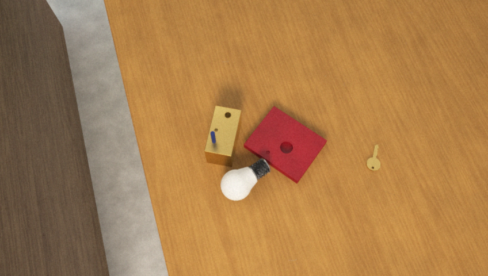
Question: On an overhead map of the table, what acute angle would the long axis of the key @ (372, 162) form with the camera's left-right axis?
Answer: approx. 65°

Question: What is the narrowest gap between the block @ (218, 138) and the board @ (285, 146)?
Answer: approx. 1.1 cm

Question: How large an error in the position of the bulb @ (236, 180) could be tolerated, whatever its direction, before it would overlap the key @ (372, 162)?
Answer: approx. 14.9 cm

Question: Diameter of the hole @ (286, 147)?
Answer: approx. 2.0 cm

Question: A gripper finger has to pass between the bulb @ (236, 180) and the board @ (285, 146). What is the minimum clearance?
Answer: approx. 0.6 cm

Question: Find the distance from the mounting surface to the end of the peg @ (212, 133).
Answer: approx. 3.1 cm

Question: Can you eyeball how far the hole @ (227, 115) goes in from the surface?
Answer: approx. 1.3 cm

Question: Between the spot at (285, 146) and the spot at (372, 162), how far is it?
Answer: approx. 13.4 cm

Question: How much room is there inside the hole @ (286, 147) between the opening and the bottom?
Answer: approx. 1.0 cm

